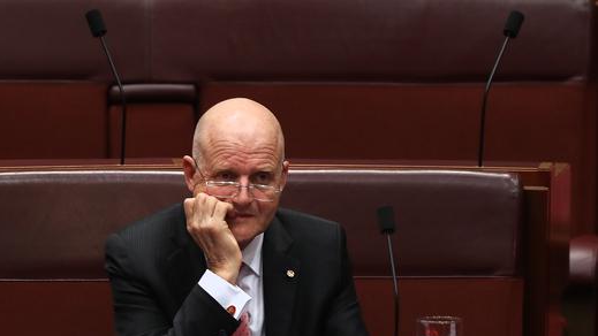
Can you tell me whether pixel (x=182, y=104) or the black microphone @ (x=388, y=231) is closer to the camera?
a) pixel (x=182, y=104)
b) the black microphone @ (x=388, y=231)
b

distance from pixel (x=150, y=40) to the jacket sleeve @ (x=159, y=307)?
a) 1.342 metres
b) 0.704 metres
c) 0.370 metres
a

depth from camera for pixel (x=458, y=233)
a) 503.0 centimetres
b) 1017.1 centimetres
a

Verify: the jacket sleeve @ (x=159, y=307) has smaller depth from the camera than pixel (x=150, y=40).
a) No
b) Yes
b

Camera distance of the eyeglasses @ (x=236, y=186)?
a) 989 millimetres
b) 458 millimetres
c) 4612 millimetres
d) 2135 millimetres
c

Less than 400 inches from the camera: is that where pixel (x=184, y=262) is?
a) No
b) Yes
b

